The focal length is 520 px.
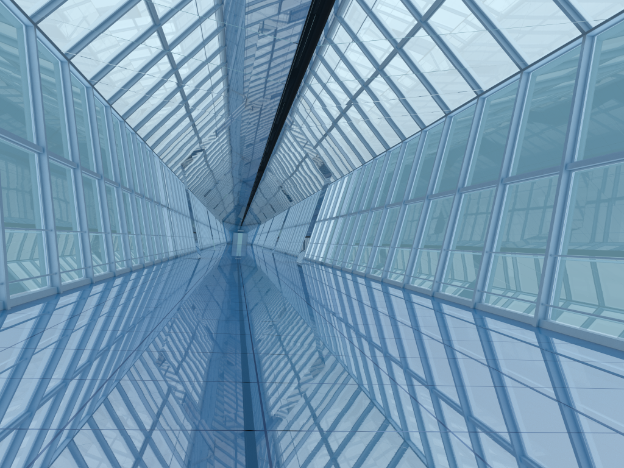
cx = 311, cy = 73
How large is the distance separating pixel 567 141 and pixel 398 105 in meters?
4.54

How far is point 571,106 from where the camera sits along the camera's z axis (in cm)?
818

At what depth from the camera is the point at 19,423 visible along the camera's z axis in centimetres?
261

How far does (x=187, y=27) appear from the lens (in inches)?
299

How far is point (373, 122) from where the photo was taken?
13625 millimetres

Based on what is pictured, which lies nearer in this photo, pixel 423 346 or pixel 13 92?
pixel 423 346

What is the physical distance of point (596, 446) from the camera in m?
2.69

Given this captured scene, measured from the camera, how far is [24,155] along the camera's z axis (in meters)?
27.1

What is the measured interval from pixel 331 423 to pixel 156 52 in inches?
286

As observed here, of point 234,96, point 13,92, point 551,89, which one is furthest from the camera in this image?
point 551,89

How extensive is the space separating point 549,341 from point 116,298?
6.03 metres

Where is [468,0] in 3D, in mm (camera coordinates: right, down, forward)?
(1956, -901, 6430)

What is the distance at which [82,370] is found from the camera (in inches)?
145

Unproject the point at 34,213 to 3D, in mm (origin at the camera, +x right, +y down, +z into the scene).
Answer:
(-12988, 6567, 24140)

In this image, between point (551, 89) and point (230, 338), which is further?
point (551, 89)

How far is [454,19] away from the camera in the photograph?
699 centimetres

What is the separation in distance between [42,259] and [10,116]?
35.1 ft

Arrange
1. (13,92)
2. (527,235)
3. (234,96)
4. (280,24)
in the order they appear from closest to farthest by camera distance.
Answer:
(280,24), (234,96), (13,92), (527,235)

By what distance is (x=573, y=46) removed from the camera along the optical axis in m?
9.04

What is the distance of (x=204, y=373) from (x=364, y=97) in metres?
7.40

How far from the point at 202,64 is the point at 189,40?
1099 millimetres

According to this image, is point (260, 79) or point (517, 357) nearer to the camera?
point (517, 357)

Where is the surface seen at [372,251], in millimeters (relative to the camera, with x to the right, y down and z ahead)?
(1968, 5783, 16749)
